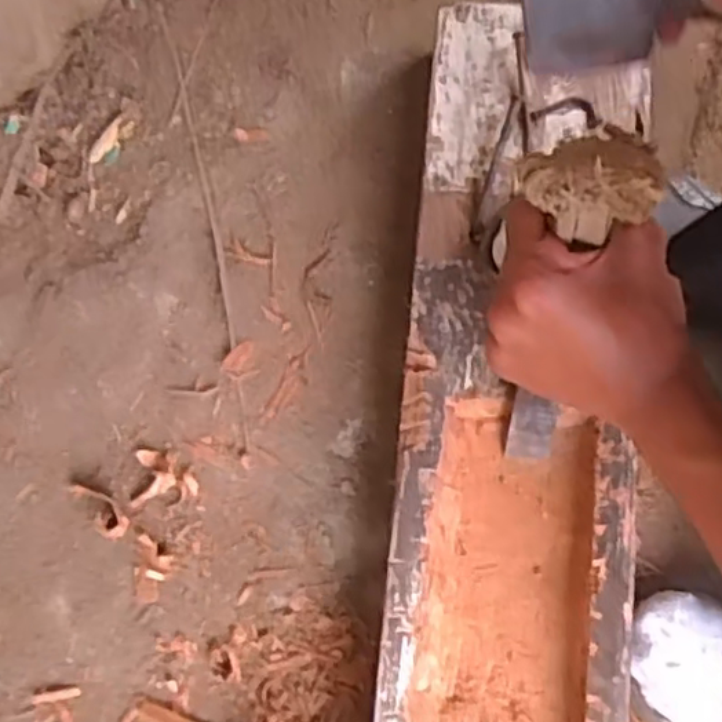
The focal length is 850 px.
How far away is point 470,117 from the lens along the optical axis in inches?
21.30

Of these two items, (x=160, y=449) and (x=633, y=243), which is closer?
(x=633, y=243)

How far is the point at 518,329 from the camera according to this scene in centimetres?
38.9

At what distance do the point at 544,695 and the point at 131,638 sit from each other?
0.822ft

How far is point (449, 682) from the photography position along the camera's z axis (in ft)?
1.55

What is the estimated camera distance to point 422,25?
0.62 meters

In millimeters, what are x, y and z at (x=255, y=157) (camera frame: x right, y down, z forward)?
(-74, -143, 603)

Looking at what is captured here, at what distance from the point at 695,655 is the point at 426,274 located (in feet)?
0.88

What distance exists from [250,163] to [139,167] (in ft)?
0.28

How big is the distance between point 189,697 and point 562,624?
22.8 centimetres

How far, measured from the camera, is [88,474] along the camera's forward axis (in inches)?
21.62

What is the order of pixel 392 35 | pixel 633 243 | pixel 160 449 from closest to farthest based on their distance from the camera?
pixel 633 243, pixel 160 449, pixel 392 35

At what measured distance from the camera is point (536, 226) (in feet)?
1.27

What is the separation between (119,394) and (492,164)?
0.924 ft

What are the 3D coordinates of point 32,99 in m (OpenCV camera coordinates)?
(-0.243, -0.194, 0.642)

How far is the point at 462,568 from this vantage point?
493mm

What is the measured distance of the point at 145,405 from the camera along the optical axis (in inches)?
21.94

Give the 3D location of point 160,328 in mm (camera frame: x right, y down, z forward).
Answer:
(-133, -21, 570)

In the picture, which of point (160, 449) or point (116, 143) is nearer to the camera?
point (160, 449)

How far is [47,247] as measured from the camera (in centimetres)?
60.9

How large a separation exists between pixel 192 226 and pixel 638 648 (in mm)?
393

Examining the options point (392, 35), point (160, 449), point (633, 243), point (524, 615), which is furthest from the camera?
point (392, 35)

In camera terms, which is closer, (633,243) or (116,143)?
(633,243)
